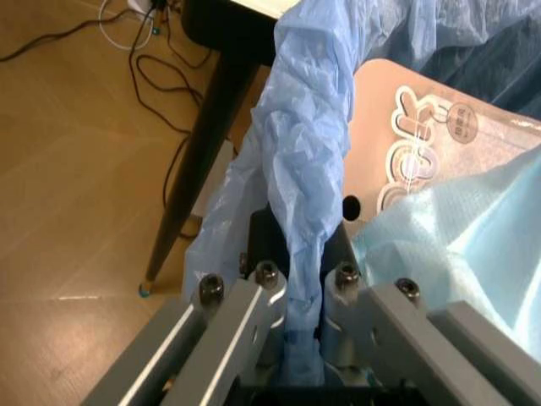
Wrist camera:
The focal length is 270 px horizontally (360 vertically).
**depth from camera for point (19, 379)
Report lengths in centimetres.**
61.2 cm

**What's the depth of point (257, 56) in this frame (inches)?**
8.7 in

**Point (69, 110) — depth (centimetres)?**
83.3 cm

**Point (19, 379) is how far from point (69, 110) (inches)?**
22.1 in

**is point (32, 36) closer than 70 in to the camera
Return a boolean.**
true

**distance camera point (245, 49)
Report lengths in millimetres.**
213 mm

